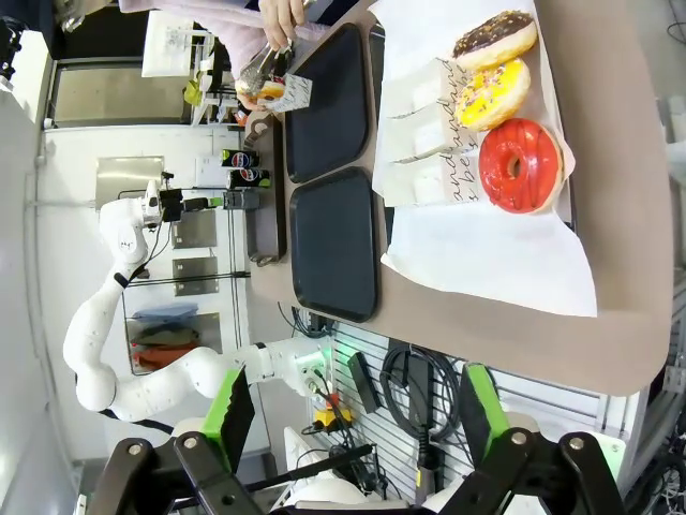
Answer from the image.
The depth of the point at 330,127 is 713 millimetres.
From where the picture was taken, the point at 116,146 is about 3535 millimetres away.
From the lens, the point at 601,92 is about 276 millimetres away.
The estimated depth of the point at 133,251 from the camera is 905 millimetres.
